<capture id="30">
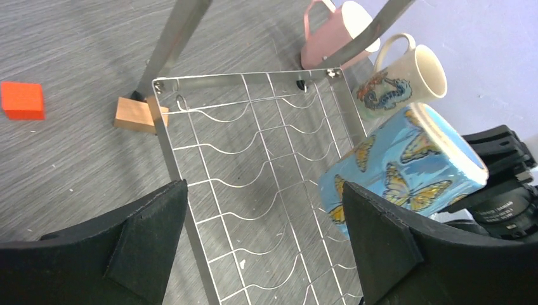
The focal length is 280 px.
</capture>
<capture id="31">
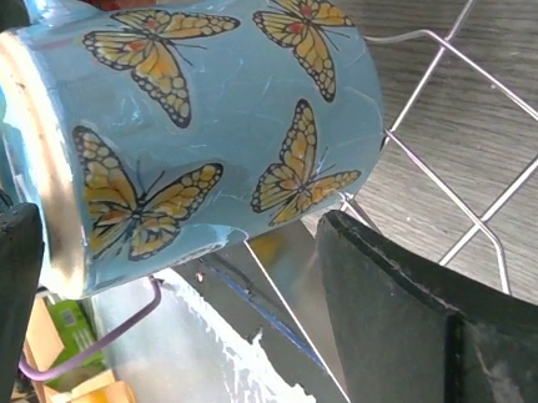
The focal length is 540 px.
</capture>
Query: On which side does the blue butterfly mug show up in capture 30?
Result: right
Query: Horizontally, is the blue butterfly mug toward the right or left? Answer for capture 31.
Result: left
